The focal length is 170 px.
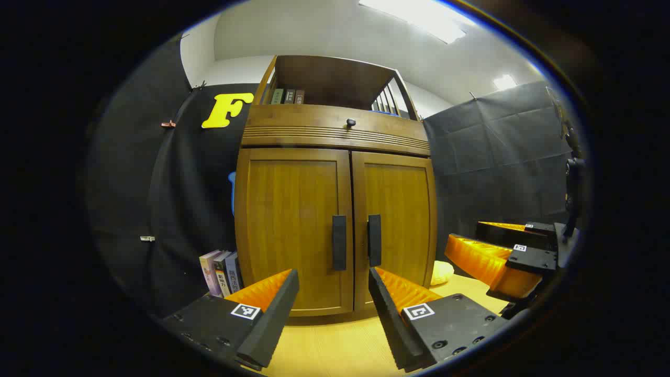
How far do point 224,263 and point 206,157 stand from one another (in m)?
0.611

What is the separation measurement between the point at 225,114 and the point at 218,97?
0.211 m

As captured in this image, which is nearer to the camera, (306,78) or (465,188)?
(306,78)

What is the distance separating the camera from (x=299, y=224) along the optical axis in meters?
0.378

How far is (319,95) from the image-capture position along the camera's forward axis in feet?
2.710

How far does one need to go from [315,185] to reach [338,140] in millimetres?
150

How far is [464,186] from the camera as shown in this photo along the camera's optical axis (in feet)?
3.122

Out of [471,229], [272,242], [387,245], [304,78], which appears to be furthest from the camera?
[471,229]

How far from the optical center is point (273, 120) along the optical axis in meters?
0.394

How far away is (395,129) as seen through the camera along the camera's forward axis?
470mm

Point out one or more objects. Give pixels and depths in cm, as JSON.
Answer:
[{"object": "shoe cabinet", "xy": [335, 209], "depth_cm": 40.0}]

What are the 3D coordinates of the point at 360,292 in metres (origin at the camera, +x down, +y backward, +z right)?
(0.318, -0.377, 0.075)

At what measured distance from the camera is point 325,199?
399 mm

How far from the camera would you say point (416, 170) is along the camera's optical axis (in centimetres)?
46.2

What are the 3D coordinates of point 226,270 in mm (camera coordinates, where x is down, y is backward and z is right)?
(297, -410, -352)

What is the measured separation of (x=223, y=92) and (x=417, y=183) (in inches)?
48.45

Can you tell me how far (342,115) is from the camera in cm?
43.9

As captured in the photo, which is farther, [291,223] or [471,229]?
[471,229]
